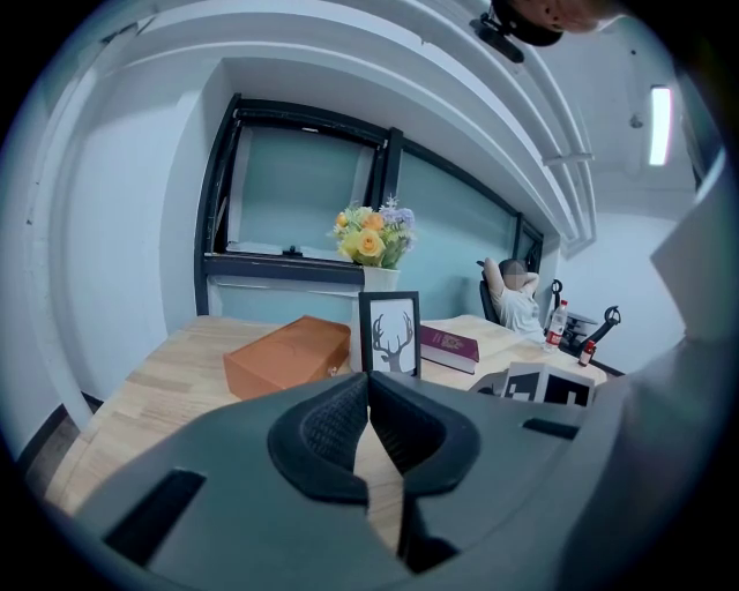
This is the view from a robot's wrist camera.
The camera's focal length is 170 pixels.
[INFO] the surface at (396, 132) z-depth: 80.2 cm.
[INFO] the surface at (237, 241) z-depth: 82.2 cm.
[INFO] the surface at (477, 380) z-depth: 37.1 cm.
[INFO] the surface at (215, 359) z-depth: 30.4 cm.
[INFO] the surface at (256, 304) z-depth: 84.2 cm.
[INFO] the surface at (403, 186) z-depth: 101.7 cm.
